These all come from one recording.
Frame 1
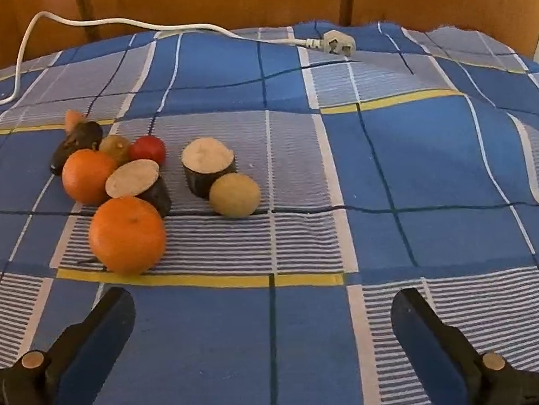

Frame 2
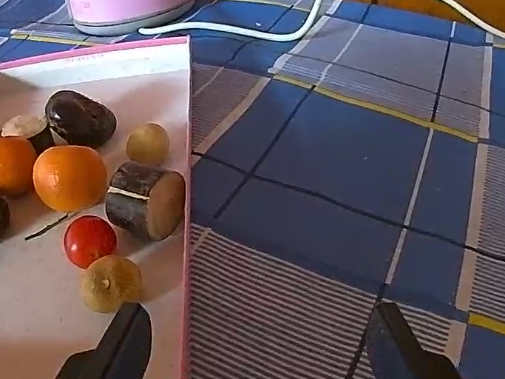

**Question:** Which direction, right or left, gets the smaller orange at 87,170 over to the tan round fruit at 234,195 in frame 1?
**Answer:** right

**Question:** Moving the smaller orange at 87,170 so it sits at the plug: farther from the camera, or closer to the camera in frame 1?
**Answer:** farther

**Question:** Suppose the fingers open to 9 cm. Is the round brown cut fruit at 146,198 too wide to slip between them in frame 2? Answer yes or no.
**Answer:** No

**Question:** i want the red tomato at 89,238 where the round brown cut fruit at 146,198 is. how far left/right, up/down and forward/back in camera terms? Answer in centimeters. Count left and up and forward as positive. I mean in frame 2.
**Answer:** -2.7, +1.9, +0.3

